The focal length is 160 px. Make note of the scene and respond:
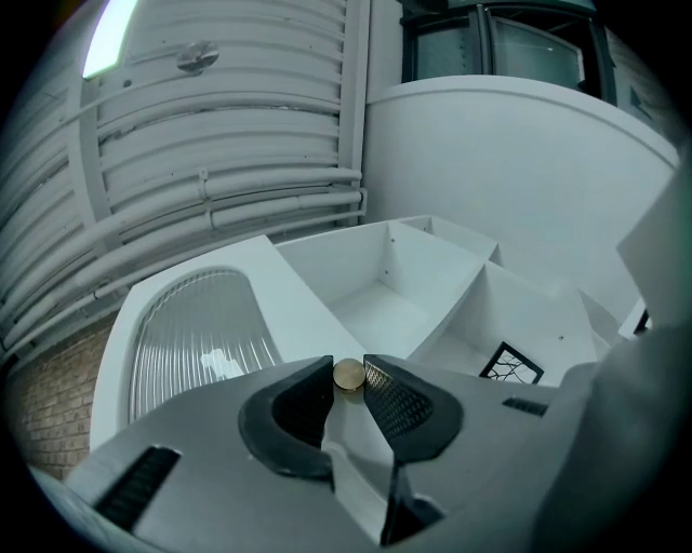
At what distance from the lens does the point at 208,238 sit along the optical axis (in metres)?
0.700

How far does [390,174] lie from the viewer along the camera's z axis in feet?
3.567

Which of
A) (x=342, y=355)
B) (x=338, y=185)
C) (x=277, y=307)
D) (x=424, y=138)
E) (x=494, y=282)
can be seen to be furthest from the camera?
(x=338, y=185)

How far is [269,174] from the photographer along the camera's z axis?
71.1 centimetres

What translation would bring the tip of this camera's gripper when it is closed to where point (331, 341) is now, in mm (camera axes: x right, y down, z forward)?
(-22, 6, 28)

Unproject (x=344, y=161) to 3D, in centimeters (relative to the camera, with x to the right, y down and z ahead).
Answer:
(-2.6, -97.0, 122.2)

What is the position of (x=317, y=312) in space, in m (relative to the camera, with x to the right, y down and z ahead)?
(-0.031, 0.039, 0.165)

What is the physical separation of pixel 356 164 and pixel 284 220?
0.762 meters

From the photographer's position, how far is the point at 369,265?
565 millimetres

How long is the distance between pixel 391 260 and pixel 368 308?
19.0 cm

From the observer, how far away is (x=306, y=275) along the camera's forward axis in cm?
41.4

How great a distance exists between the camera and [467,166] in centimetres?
68.2

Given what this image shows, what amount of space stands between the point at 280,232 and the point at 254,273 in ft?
2.678

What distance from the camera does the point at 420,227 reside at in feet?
2.123

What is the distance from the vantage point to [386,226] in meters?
0.530

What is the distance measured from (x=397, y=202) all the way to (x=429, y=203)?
0.857 feet

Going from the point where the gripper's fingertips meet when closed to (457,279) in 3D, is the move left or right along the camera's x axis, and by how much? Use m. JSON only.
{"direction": "right", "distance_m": 0.293}

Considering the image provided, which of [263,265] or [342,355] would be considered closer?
[342,355]

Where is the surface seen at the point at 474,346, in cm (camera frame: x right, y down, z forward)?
(37.4, 21.0, 38.9)

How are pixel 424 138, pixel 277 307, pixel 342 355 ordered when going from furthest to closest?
pixel 424 138 > pixel 277 307 > pixel 342 355

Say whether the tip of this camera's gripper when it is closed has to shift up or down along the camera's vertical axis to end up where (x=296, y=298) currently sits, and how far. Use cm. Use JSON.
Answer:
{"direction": "up", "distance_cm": 2.7}

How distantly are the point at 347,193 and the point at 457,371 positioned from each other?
1138mm

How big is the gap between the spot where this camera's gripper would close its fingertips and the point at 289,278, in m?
0.138

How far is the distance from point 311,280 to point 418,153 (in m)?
1.070

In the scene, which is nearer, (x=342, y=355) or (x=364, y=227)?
(x=342, y=355)

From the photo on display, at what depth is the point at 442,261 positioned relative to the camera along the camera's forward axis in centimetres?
42.4

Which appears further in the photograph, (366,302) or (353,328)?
(366,302)
